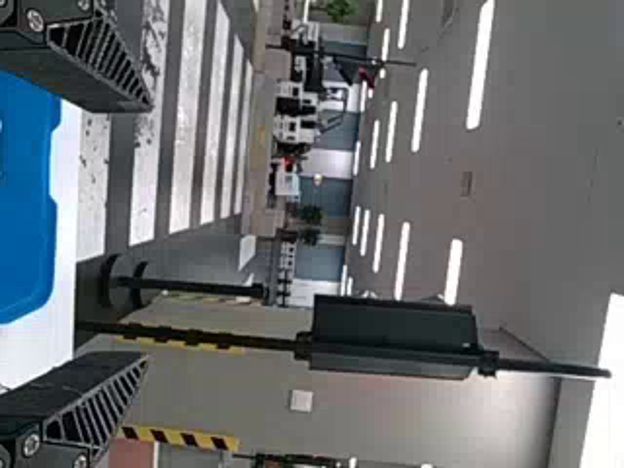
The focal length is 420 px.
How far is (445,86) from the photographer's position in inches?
219.86

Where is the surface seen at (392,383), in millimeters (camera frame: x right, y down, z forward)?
(484, 896, 2536)

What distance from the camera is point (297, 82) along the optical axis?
9.189 meters

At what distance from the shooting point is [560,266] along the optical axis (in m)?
2.686

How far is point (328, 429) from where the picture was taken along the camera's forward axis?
101.03 inches

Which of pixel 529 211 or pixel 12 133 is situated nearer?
pixel 12 133

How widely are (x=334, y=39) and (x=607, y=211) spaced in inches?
405.99

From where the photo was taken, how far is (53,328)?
63.2cm

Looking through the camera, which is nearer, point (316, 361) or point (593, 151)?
point (316, 361)

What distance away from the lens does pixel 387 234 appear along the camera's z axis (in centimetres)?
801.9

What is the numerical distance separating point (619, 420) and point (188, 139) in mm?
3431

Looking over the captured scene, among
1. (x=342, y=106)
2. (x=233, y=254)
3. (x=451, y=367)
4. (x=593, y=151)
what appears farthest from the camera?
(x=342, y=106)

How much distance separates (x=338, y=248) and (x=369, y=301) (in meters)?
10.416

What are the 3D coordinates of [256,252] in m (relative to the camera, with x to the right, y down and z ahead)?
(-1.200, 0.399, 9.102)

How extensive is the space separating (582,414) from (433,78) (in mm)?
5099

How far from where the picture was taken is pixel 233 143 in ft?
17.902

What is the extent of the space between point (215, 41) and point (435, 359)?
3.698 meters

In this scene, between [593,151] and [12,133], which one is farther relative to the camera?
[593,151]

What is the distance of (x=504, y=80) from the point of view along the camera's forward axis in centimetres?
384.4

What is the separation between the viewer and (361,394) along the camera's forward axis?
100.13 inches

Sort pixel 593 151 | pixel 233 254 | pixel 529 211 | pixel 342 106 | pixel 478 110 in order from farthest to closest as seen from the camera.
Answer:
pixel 342 106 → pixel 233 254 → pixel 478 110 → pixel 529 211 → pixel 593 151

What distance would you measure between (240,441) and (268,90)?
6206mm

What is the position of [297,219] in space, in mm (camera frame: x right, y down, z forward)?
(-421, -419, 12081)
